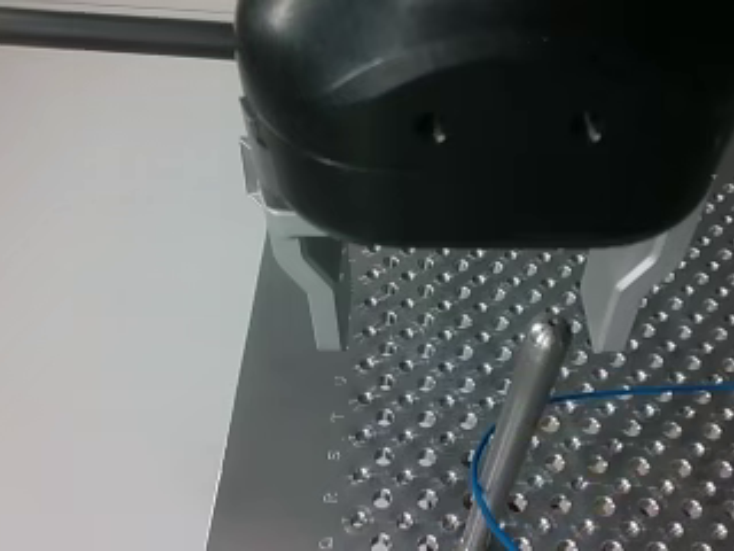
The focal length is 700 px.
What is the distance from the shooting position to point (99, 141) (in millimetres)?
500

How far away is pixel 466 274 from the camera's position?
392mm

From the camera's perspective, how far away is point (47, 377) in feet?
1.175

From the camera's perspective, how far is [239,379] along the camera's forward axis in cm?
34.5

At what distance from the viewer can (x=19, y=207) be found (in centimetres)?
44.9

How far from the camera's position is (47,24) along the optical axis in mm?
591

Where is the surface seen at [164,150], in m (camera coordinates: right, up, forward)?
(-0.139, 0.086, 0.495)

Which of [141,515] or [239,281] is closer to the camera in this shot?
[141,515]

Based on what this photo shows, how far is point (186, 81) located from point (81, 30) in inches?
4.12

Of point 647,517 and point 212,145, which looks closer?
point 647,517

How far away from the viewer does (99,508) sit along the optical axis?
30.8cm

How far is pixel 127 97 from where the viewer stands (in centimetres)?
54.0

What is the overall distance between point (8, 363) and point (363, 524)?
0.654 ft

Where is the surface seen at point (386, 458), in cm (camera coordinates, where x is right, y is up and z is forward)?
(0.9, -8.4, 31.9)

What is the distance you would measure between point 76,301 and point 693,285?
0.347m

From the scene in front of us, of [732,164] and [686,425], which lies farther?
[732,164]

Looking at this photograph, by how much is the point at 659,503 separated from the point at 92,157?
407 millimetres
